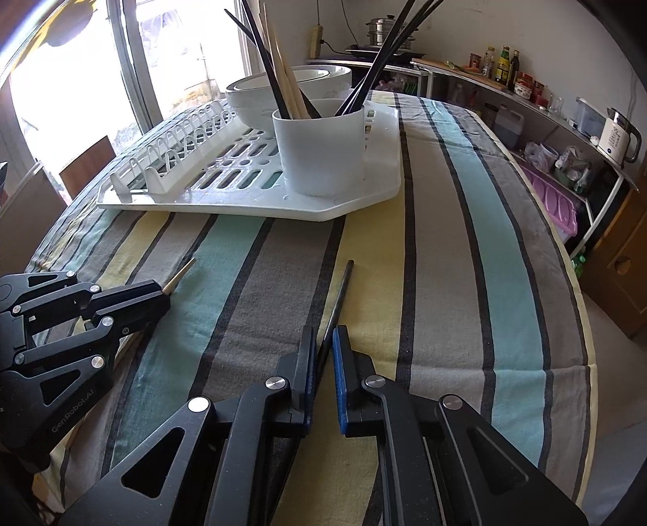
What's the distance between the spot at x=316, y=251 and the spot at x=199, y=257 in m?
Just about 0.087 m.
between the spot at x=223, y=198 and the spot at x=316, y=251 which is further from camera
The spot at x=223, y=198 is the farther one.
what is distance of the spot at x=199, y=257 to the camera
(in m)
Depth: 0.168 m.
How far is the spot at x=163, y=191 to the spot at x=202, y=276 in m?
They're about 0.132 m apart.
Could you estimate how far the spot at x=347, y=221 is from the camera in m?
Looks like 0.180 m.
